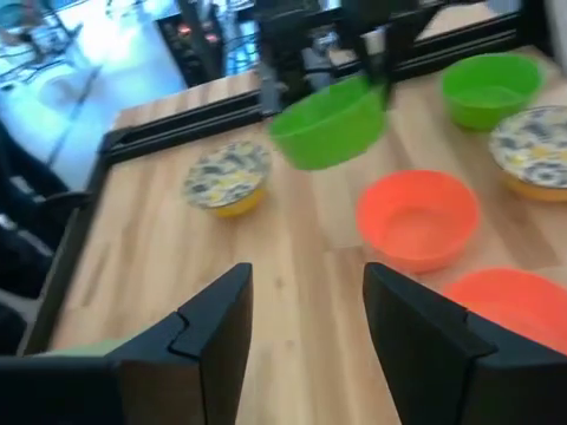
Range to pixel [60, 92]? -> 133.3 inches
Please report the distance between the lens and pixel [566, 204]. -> 15.8 inches
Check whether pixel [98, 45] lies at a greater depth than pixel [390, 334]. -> Yes
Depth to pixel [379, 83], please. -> 13.3 inches
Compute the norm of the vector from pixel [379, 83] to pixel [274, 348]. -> 10.8 inches
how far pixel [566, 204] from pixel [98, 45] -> 177.8 inches
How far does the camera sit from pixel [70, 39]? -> 162.0 inches
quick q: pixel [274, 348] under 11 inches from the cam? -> No
